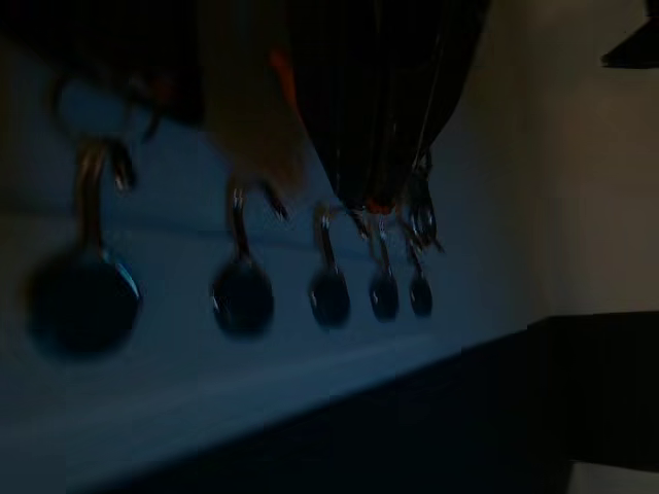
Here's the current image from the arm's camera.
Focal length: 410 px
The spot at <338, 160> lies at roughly 8.7 centimetres from the camera.
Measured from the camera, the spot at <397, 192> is 9.4 centimetres away.
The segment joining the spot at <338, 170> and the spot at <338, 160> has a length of 0.3 centimetres.
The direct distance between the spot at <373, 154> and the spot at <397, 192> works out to 1.4 centimetres.
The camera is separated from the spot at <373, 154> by 8.4 centimetres.
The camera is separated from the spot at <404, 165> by 8.6 centimetres.
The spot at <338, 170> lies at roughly 9.0 centimetres from the camera.
